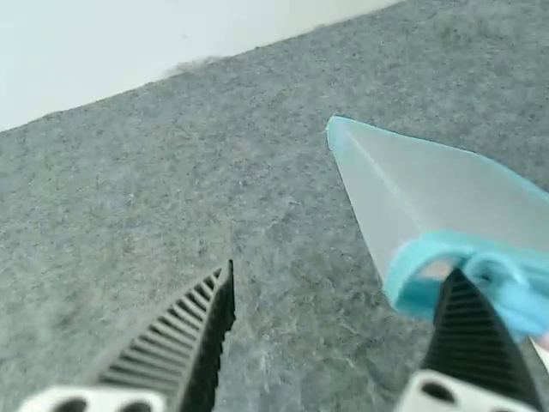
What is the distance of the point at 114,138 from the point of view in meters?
0.336

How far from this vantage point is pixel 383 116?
30.0 cm

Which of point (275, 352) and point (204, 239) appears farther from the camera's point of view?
point (204, 239)

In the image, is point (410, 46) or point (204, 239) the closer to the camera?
point (204, 239)

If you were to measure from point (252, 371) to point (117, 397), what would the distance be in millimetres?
173

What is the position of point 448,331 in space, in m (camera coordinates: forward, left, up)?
(0.090, -0.040, -0.028)

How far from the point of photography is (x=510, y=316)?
11.1 centimetres

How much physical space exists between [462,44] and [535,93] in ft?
0.232

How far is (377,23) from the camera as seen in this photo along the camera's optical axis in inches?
13.63

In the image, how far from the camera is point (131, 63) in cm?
36.5

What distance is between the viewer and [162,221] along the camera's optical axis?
0.950 feet

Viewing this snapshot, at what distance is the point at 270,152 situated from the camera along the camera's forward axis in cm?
30.2

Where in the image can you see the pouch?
(430, 184)

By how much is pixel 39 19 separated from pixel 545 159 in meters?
0.423

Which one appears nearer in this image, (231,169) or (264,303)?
(264,303)

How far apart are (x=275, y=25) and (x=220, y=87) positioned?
86 millimetres

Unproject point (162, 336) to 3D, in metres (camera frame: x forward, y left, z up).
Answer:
(0.090, 0.026, -0.029)

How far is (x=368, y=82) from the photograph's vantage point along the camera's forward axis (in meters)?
0.318
